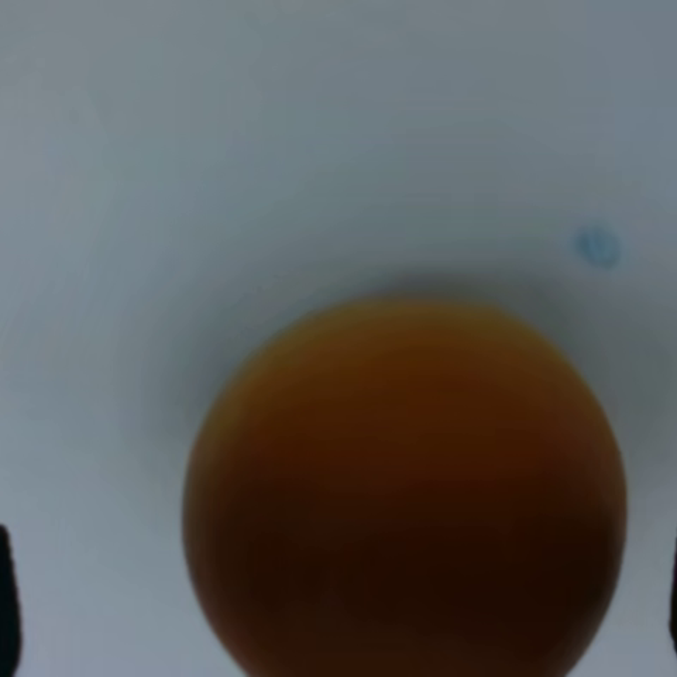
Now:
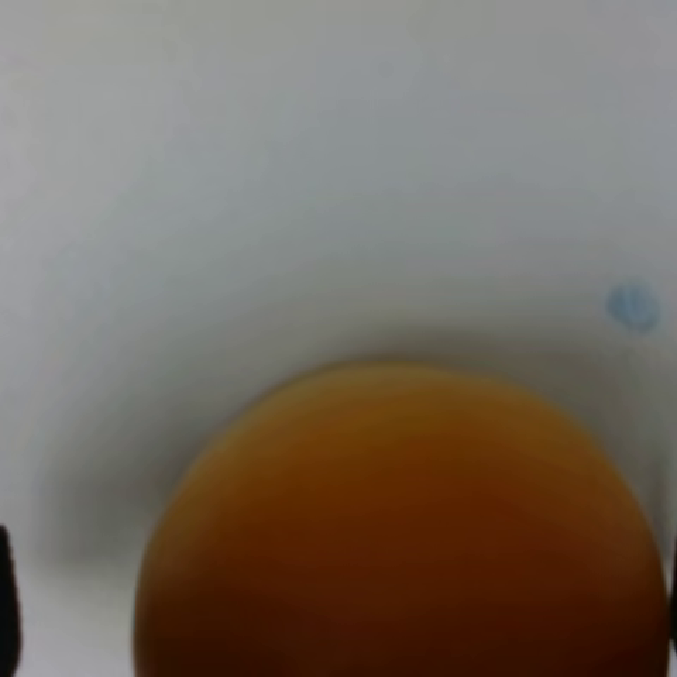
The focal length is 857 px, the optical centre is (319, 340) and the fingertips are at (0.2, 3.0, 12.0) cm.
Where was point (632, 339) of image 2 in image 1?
[598, 274]
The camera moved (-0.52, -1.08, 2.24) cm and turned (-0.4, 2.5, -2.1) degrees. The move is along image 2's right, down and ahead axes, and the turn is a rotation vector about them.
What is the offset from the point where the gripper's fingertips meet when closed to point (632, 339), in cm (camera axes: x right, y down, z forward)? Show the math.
Same point in image 1: (598, 274)
Lens distortion: small
Without the rotation = (598, 274) rotated by (0.4, -2.5, 2.1) degrees = (560, 278)
Shift in x = 560 - 632 = -72 px
Pixels from centre = 560 - 319 = 241 px
Depth = (focal length · move right - pixels from centre · move ahead) / shift = (857 · (-0.52) - 241 · 2.24) / (-72) = (-445.64 - 539.84) / (-72) = -985.48 / (-72) = 13.7 cm
Right of the camera = (x - centre x) · depth / focal length = (632 - 319) · 13.7 / 857 = 5.0 cm
Down from the camera = (y - centre y) · depth / focal length = (339 - 340) · 13.7 / 857 = 0.0 cm
Offset = (right, down, depth) - fingertips = (5.0, 0.0, 13.7) - (0.2, 3.0, 12.0) = (4.8, -3.0, 1.7) cm
If I closed now, would that point be between the fingertips? no
